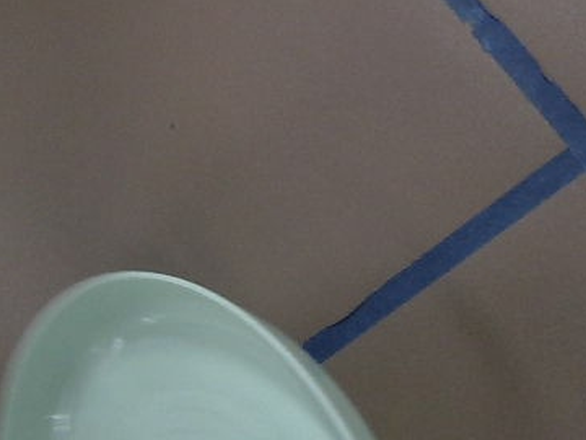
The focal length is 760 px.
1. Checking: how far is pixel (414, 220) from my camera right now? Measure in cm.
It's about 26.1 cm away.
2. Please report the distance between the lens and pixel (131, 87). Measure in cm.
Close to 32.1 cm.
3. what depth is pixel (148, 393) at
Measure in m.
That's 0.247 m.
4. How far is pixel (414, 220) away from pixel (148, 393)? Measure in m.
I'd say 0.107 m.
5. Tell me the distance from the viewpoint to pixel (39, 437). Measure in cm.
Approximately 26.3 cm.
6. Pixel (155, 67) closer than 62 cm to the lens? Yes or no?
yes
